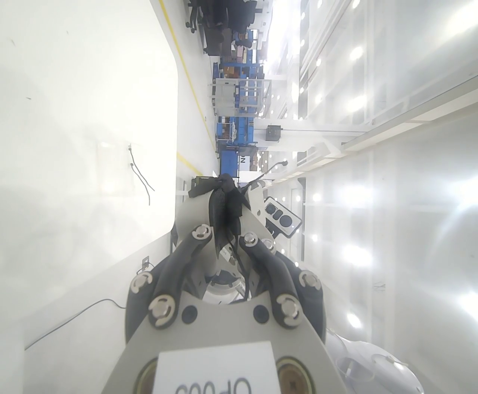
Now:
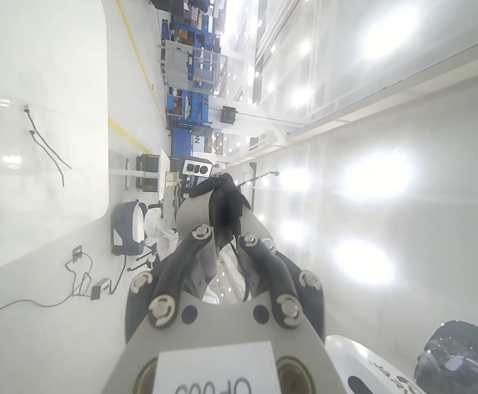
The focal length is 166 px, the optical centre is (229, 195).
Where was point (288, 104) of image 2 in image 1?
[340, 113]
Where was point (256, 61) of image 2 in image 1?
[300, 78]
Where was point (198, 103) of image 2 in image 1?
[243, 127]
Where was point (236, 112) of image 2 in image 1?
[282, 129]
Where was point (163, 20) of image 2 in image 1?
[214, 63]
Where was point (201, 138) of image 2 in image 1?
[247, 157]
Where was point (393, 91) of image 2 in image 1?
out of view
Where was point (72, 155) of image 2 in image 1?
[153, 179]
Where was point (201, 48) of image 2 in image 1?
[246, 78]
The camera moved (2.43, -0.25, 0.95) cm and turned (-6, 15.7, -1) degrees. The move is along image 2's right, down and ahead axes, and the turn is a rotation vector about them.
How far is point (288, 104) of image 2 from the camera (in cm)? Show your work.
In image 1: (340, 113)
Lens distortion: small
With the camera's turn undone = (340, 113) rotated by (6, -15.7, 1) degrees = (288, 104)
Shift in x = 288 - 288 = 0 px, too small to triangulate
Depth by eye ≈ 521.5 cm
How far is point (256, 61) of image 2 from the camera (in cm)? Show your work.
In image 1: (300, 78)
Lens distortion: small
With the camera's turn undone = (300, 78) rotated by (6, -15.7, 1) degrees = (256, 62)
Shift in y = 62 - 61 = 1 px, too small to triangulate
Depth by eye ≈ 561.8 cm
